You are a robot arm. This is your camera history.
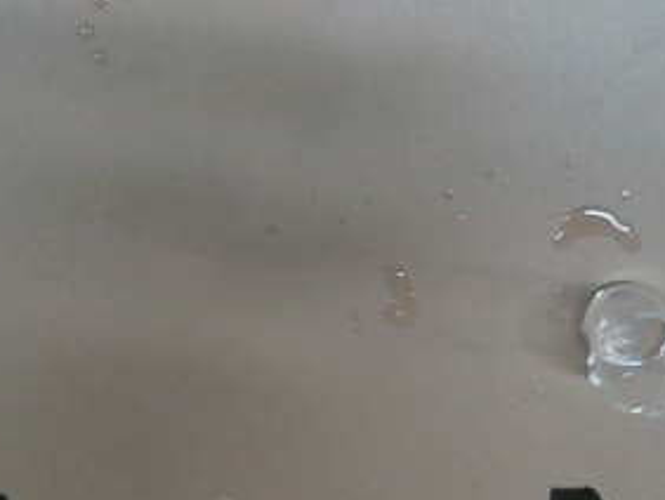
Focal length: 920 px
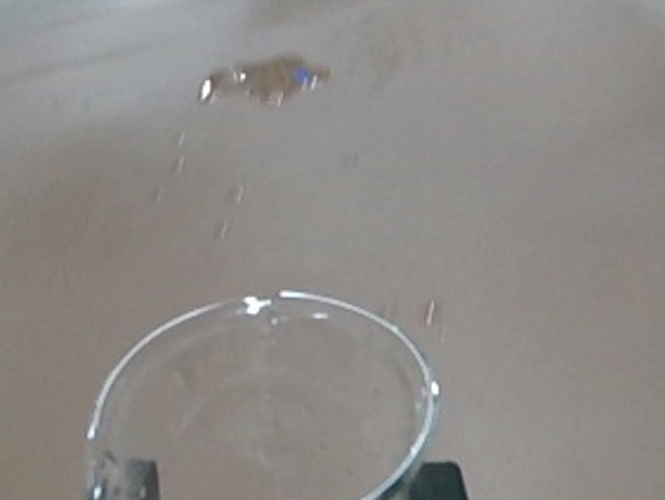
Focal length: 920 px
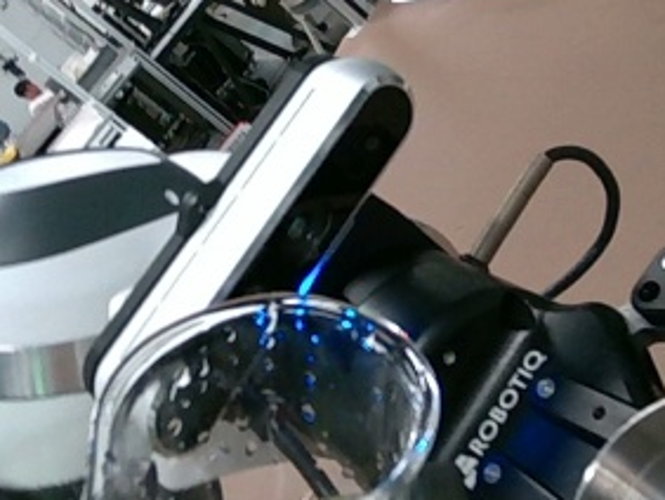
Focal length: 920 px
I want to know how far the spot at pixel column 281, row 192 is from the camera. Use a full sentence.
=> The spot at pixel column 281, row 192 sits about 24.2 centimetres away.
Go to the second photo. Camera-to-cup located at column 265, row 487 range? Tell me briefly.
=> It's about 17.8 centimetres away.
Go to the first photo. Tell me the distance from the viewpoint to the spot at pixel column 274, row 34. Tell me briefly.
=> About 47.3 centimetres.
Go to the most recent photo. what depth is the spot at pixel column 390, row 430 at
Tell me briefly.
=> It's about 15.5 centimetres away.
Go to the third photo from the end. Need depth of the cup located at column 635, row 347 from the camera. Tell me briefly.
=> It's 48.1 centimetres away.
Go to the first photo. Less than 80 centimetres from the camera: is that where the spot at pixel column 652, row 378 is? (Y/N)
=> Y
